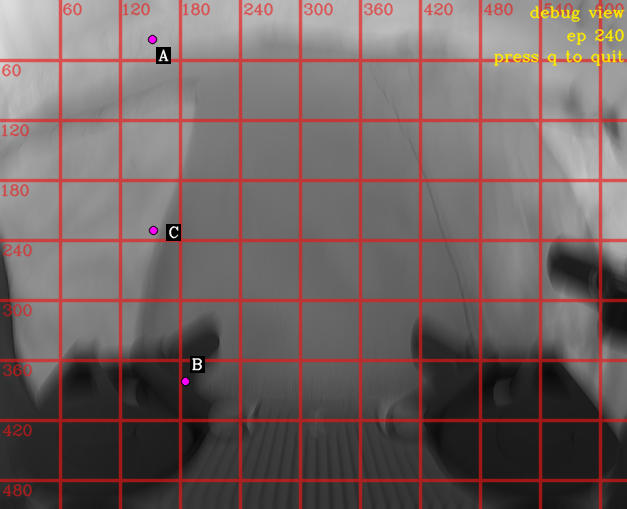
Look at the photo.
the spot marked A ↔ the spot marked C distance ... 46.2 centimeters.
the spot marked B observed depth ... 7.4 centimeters.
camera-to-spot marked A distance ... 41.9 centimeters.
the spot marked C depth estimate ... 22.1 centimeters.
